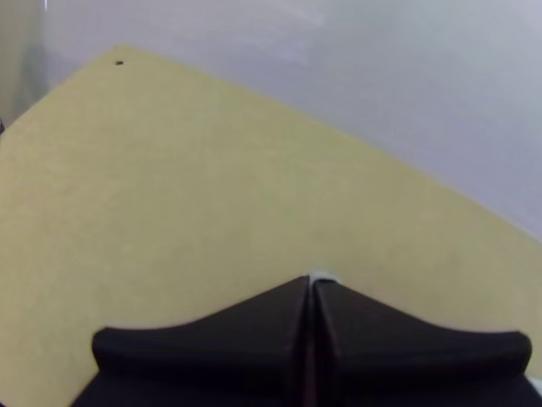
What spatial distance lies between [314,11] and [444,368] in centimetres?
32.2

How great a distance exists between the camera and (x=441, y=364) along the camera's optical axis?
3.4 centimetres

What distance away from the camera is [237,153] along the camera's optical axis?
0.188 meters

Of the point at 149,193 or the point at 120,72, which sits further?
the point at 120,72

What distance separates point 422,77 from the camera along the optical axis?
27.6cm

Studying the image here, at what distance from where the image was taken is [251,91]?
22.8cm

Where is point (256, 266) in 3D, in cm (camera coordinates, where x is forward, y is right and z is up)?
(14.9, -0.7, -3.0)

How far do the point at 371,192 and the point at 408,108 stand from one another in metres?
0.169

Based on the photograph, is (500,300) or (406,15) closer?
(500,300)

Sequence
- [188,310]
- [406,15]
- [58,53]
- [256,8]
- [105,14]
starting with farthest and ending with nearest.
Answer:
[58,53]
[105,14]
[256,8]
[406,15]
[188,310]

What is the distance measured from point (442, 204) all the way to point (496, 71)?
0.540 ft

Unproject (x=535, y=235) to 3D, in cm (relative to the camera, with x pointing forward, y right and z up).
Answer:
(33.1, 36.7, -4.7)

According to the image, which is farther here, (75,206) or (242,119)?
(242,119)

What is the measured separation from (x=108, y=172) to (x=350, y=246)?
14.0 cm

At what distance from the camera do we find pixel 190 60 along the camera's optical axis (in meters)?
0.371

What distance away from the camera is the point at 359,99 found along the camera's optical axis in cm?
32.3

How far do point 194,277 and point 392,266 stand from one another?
0.342ft

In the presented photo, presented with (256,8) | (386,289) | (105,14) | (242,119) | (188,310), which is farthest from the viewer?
(105,14)

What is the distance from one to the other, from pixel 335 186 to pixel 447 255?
0.085 m

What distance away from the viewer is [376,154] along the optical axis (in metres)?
0.217

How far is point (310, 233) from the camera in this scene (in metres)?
0.166

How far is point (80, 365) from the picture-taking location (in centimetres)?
10.2

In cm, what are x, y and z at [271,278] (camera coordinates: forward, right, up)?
(14.7, 0.0, -3.5)
